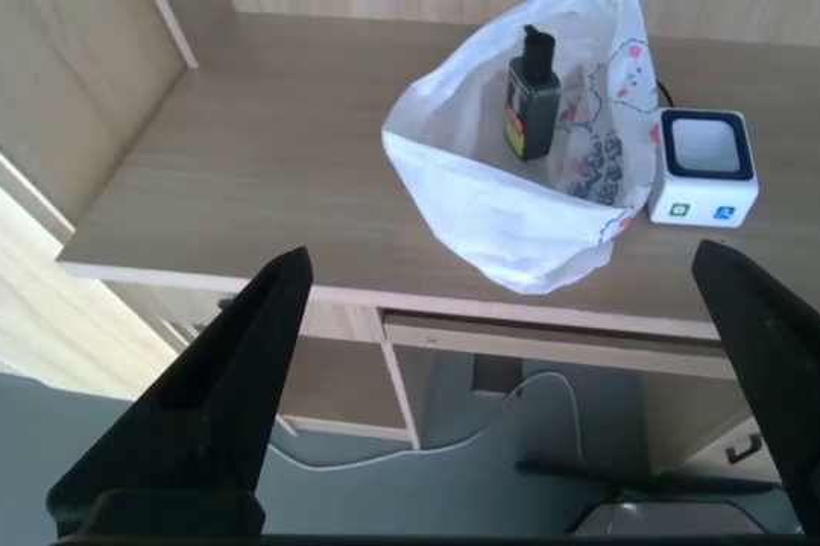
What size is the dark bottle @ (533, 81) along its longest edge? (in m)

Somewhere around 0.136m.

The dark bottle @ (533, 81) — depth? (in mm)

The depth is 505mm.

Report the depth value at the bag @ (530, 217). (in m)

Estimated at 0.430m.

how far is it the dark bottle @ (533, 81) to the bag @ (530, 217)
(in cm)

I'd say 16.6cm.

